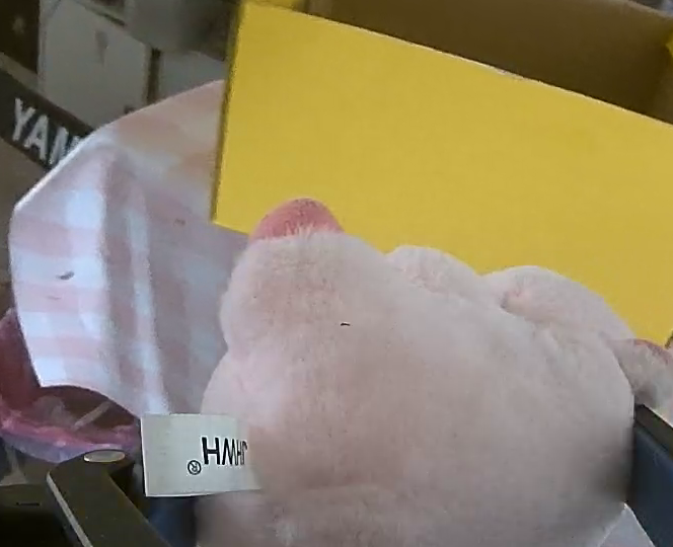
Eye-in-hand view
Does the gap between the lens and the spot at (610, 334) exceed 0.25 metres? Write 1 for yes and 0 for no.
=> 0
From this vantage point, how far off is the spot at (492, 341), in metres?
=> 0.113 metres
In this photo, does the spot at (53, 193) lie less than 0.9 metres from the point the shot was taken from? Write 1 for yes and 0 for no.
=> 1
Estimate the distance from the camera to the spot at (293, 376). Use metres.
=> 0.105 metres
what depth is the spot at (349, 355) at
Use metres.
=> 0.105 metres
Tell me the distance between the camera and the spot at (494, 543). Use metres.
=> 0.104 metres
